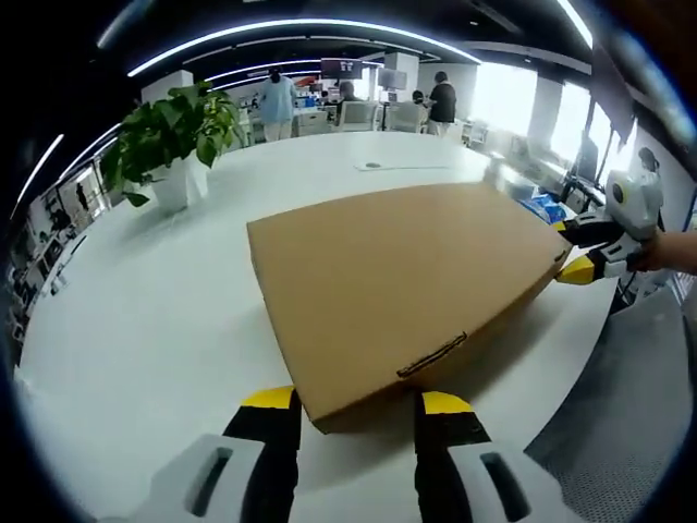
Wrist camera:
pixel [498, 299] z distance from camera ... 4 in
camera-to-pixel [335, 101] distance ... 84 in
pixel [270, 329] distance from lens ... 8 in
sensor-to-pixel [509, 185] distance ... 16 in
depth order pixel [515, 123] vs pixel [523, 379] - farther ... pixel [515, 123]
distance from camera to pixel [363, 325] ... 4 in
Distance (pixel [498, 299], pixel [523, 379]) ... 5 in
